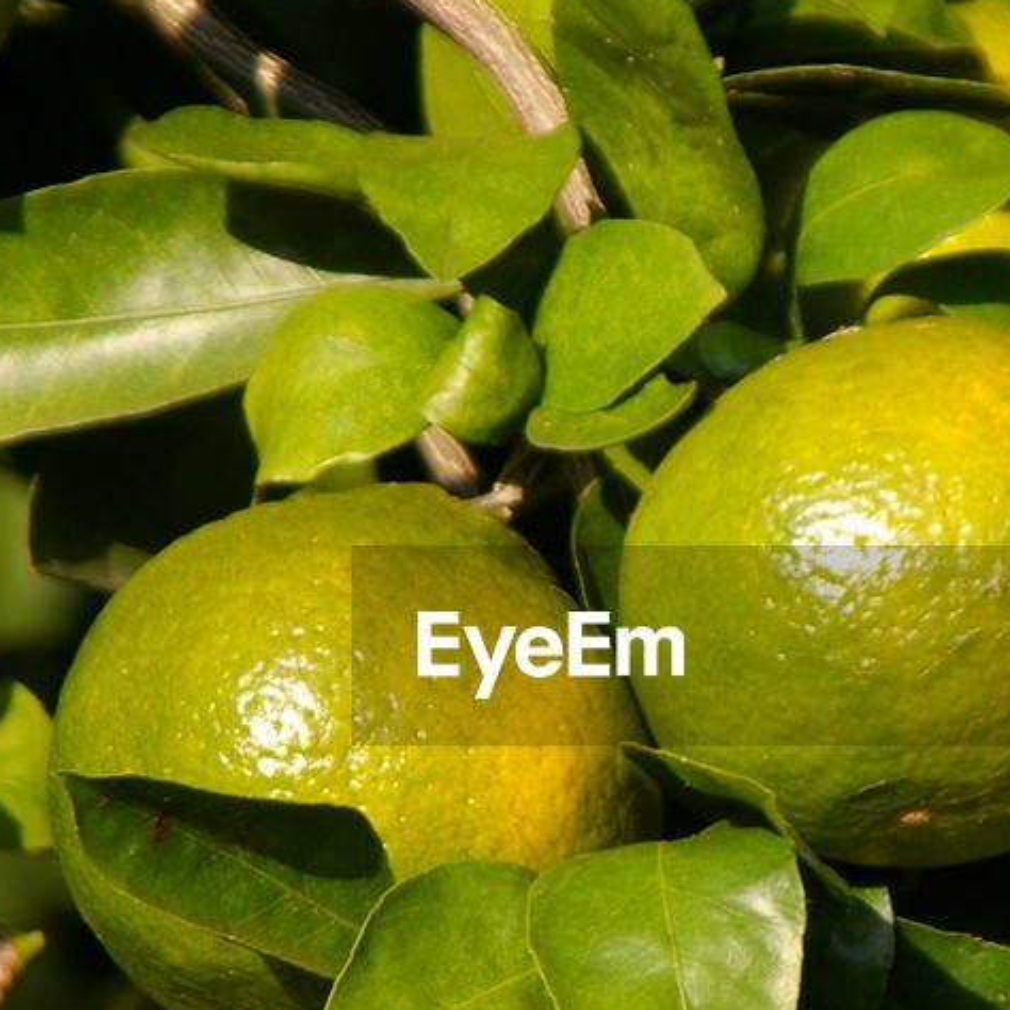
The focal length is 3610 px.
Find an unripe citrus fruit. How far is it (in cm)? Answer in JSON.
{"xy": [331, 721], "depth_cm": 36.7}
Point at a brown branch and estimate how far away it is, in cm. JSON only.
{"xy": [194, 13], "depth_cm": 41.5}
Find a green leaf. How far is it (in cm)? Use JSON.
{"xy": [62, 303], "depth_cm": 40.2}
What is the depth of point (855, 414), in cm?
36.1
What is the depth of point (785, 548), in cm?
35.7
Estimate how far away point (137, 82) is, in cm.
45.8
